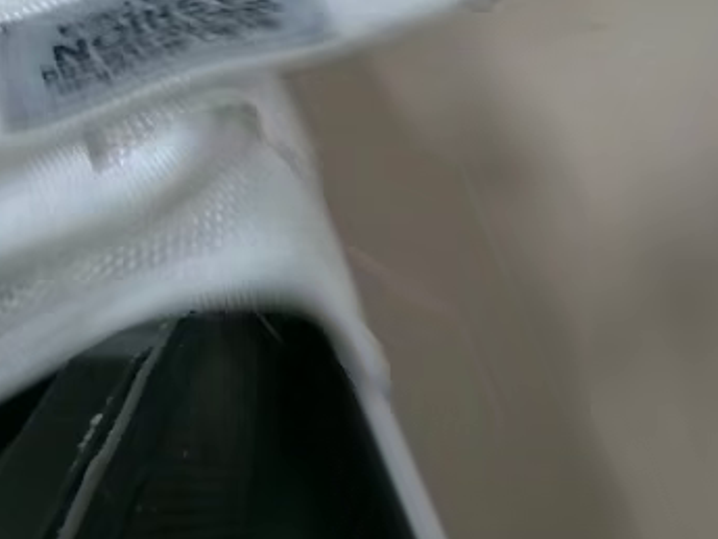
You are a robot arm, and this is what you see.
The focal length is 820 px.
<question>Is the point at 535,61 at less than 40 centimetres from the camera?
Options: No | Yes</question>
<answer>Yes</answer>
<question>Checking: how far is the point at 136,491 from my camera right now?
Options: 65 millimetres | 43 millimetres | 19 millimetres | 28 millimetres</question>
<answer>65 millimetres</answer>
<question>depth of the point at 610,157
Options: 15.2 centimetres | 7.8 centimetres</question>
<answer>15.2 centimetres</answer>
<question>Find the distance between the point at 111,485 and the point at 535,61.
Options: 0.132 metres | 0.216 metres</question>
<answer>0.132 metres</answer>
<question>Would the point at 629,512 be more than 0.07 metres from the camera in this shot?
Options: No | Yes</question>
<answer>Yes</answer>
